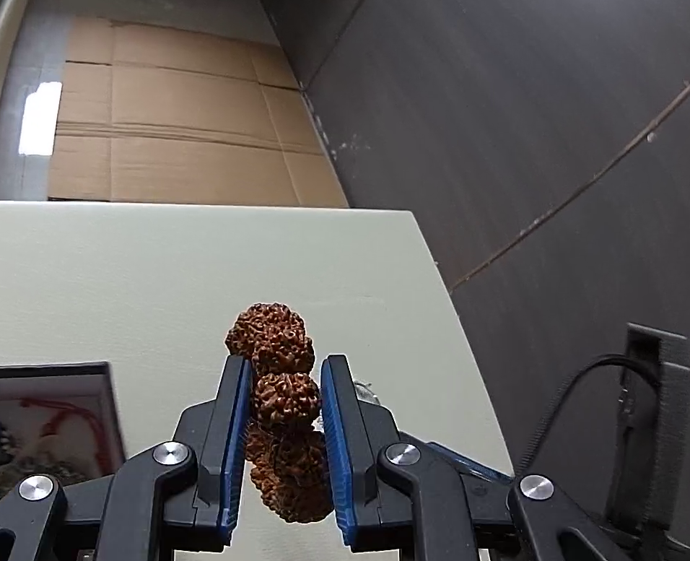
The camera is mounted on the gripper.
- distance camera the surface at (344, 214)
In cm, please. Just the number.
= 38.5
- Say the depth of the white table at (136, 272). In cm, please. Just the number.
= 26.1
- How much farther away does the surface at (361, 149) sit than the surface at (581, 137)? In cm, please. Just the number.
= 43.4
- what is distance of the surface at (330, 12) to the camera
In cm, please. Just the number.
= 108.9
